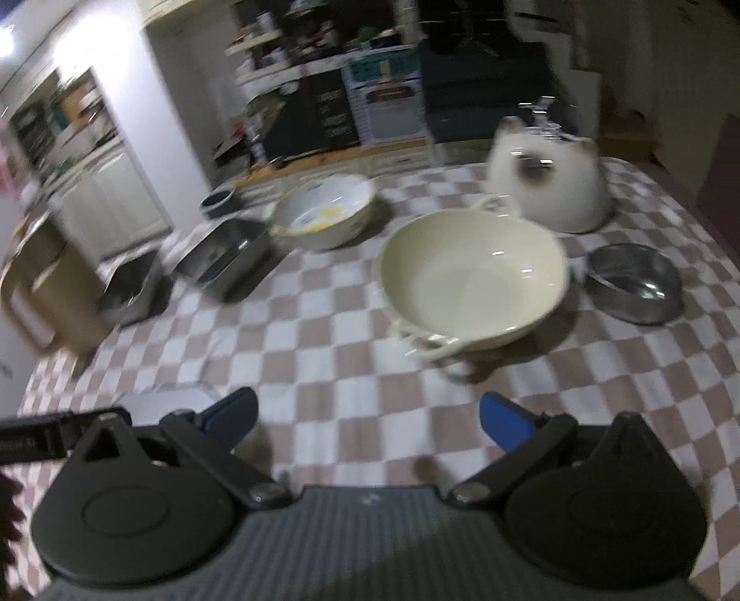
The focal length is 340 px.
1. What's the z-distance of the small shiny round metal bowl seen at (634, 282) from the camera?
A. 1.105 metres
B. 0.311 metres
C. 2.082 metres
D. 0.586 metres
B. 0.311 metres
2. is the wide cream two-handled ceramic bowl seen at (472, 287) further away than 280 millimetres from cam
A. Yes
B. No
A. Yes
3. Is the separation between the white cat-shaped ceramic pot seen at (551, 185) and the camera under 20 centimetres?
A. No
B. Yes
A. No
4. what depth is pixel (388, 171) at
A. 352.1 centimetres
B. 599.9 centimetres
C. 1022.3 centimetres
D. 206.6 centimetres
D. 206.6 centimetres
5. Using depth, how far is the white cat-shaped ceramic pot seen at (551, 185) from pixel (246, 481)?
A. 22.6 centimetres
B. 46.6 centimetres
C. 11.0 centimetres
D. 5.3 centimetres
B. 46.6 centimetres
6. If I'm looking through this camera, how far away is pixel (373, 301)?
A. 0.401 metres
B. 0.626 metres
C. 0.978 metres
A. 0.401 metres
